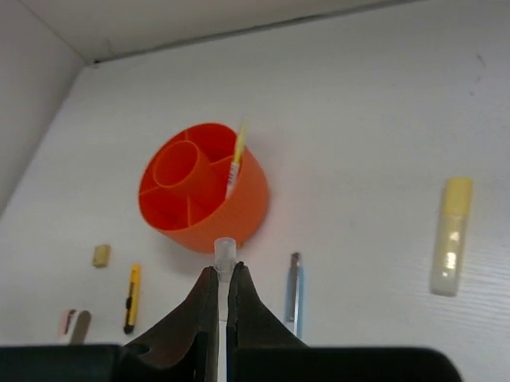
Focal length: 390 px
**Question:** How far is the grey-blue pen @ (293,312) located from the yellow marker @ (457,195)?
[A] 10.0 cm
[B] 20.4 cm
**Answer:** B

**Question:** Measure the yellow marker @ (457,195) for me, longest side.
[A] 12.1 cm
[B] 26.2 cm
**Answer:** A

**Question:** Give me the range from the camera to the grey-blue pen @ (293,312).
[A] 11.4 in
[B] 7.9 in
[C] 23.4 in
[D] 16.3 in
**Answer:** D

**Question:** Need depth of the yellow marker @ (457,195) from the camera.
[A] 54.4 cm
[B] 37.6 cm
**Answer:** B

